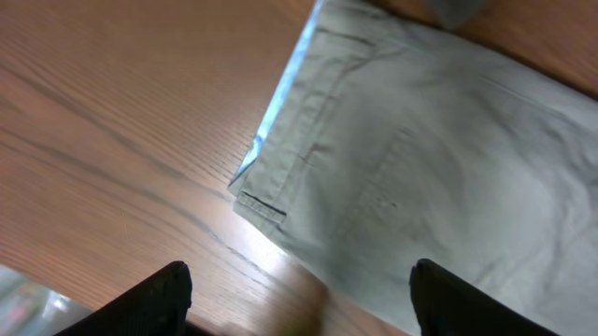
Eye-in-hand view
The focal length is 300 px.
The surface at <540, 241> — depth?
around 0.300 meters
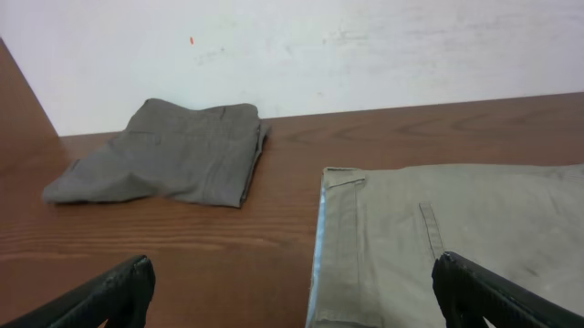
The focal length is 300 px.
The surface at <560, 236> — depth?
around 0.296 meters
